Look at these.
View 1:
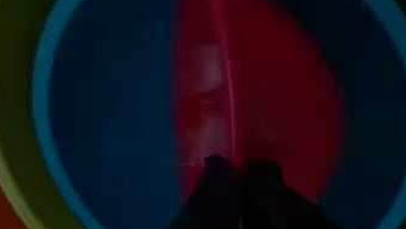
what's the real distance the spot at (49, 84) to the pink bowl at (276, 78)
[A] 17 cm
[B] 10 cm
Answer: [B]
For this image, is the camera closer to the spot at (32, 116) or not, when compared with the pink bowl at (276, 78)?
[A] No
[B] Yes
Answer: [A]
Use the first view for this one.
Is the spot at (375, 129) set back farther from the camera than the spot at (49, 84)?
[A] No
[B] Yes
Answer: [A]
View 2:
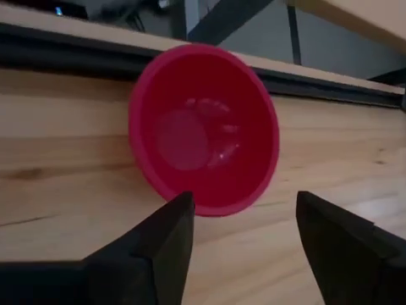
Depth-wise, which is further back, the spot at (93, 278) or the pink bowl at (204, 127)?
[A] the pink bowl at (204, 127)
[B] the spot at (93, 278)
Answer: [A]
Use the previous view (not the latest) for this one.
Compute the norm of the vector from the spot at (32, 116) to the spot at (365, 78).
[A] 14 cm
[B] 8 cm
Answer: [A]
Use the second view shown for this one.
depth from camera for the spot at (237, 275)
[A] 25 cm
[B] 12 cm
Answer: [A]
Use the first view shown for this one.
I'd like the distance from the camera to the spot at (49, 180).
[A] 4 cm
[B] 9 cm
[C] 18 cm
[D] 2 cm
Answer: [C]
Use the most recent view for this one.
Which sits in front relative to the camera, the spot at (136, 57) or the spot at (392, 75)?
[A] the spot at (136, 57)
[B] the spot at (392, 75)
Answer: [A]
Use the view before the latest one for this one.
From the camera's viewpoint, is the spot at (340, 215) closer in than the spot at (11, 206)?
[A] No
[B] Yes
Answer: [B]
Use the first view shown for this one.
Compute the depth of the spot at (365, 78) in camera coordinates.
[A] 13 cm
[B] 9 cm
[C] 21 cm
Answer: [A]
